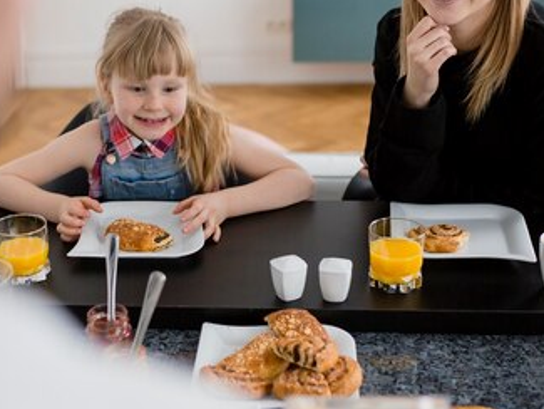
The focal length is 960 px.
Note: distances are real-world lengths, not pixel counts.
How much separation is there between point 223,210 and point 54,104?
13.2 feet

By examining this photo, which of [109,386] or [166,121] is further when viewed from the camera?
[166,121]

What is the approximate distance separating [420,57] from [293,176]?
34cm

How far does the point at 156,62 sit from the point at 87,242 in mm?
507

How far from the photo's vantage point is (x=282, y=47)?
5.84 metres

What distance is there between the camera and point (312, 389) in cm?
122

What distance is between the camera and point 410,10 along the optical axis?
83.8 inches

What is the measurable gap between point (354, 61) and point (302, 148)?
1029 mm

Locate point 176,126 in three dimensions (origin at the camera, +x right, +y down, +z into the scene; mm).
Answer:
(-218, -178, 2181)

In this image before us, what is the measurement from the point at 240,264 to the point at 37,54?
453 centimetres

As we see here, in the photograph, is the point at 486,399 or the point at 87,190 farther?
the point at 87,190

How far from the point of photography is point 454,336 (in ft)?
4.78

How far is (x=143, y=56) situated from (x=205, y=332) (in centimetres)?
85

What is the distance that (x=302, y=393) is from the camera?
4.01 feet

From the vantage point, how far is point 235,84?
19.4ft

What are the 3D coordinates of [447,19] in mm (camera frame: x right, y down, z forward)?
(360, -382, 2016)

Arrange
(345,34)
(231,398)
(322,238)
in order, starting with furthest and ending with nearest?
(345,34)
(322,238)
(231,398)

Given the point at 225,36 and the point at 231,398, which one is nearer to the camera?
the point at 231,398

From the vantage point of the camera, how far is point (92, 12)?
5815 mm

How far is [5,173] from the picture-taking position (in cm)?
201

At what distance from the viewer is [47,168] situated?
2141mm

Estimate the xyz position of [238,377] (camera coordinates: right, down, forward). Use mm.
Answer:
(-44, 227, 1262)

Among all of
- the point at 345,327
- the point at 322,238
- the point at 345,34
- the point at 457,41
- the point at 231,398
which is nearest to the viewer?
the point at 231,398
